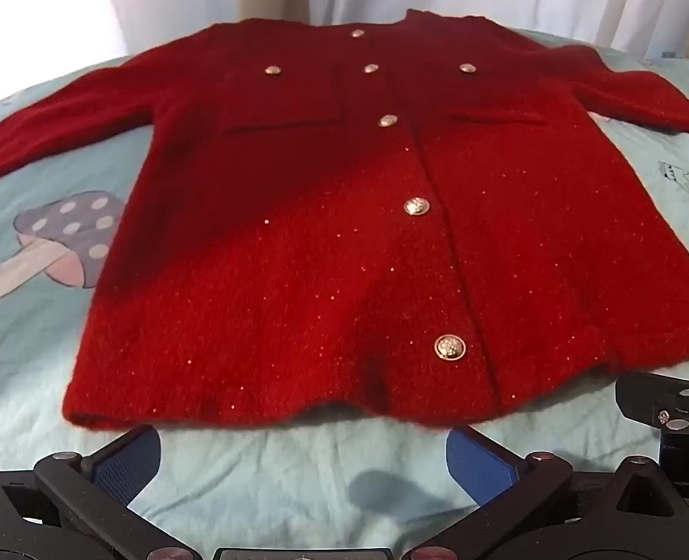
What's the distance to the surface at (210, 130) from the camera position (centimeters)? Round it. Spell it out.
Thirty-nine centimetres.

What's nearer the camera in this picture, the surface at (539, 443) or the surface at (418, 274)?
The surface at (539, 443).

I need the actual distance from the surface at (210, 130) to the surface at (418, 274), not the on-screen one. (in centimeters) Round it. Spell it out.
Twenty-four centimetres.

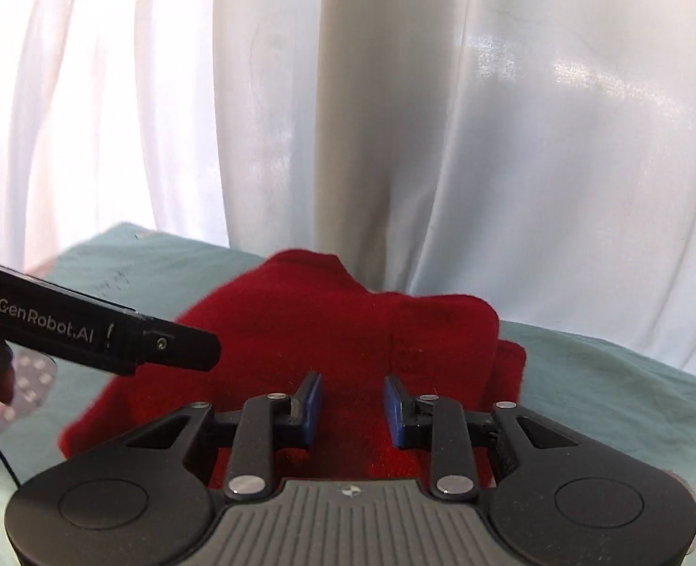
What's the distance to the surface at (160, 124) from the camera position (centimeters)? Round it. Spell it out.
Forty-eight centimetres.

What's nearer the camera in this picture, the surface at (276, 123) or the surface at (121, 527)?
The surface at (121, 527).

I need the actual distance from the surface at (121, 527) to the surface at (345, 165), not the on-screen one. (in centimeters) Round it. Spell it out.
Forty-one centimetres.

